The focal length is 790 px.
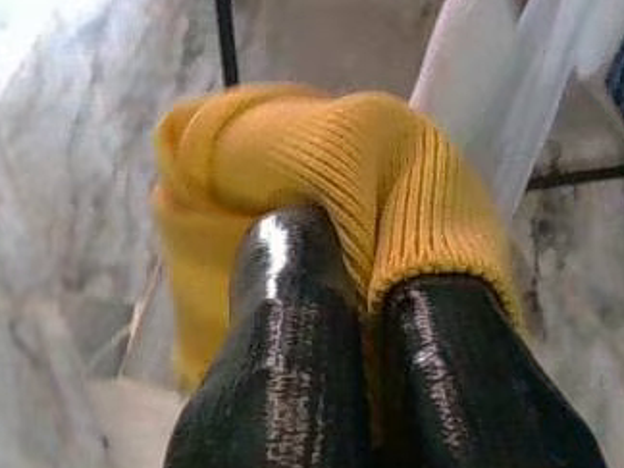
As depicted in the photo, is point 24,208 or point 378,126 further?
point 24,208

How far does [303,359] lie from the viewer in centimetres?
6.6

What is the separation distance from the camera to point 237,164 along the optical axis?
0.105 meters

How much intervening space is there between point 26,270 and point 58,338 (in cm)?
10.2

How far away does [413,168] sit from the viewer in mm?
88

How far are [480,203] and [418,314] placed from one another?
22mm

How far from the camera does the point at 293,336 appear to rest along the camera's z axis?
69 millimetres

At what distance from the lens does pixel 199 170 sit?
11.4 cm

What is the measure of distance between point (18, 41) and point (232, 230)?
3.770 feet

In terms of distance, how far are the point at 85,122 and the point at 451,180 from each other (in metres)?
1.036

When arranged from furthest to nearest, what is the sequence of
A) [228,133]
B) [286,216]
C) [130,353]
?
[130,353] → [228,133] → [286,216]

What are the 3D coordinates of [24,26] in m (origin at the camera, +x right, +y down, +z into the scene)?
(-0.433, -0.313, 1.157)

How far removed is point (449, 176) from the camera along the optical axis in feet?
0.285

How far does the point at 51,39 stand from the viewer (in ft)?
3.745

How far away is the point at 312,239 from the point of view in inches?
3.20

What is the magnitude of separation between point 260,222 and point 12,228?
3.096 ft

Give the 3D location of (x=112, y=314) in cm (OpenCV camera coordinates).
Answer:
(-23.0, 9.3, 90.6)

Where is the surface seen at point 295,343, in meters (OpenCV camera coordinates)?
(-0.001, 0.009, 0.068)

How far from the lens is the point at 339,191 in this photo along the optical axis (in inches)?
3.37

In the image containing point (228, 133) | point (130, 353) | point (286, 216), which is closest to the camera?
point (286, 216)

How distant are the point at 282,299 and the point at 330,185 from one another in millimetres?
19

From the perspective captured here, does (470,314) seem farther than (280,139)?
No

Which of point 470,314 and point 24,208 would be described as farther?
point 24,208
